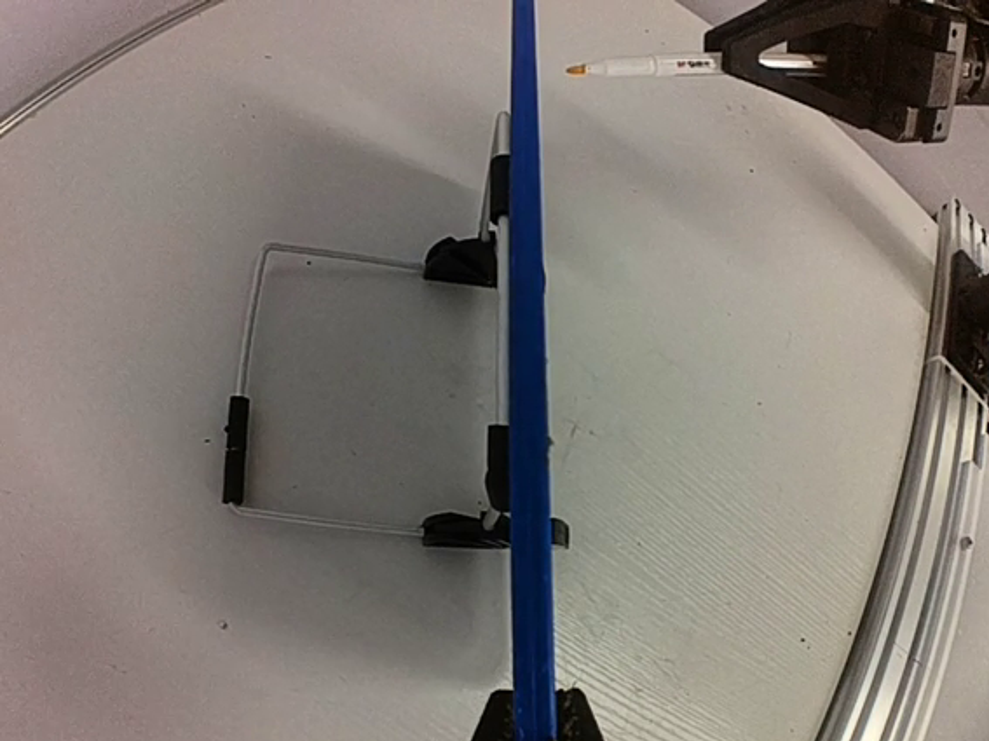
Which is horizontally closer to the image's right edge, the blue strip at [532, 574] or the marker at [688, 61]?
The marker
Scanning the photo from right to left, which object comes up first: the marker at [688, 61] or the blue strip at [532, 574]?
The marker
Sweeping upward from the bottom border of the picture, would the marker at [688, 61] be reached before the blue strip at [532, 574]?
No
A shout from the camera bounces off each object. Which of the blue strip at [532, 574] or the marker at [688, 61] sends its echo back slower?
The marker
